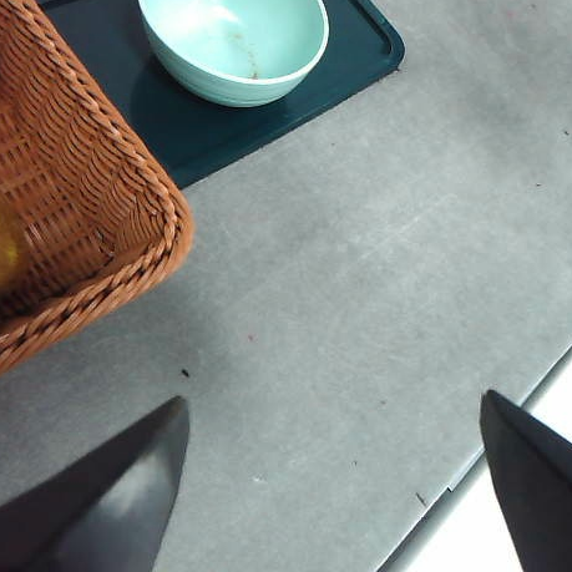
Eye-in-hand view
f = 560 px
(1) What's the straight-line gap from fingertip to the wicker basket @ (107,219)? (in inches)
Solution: 9.6in
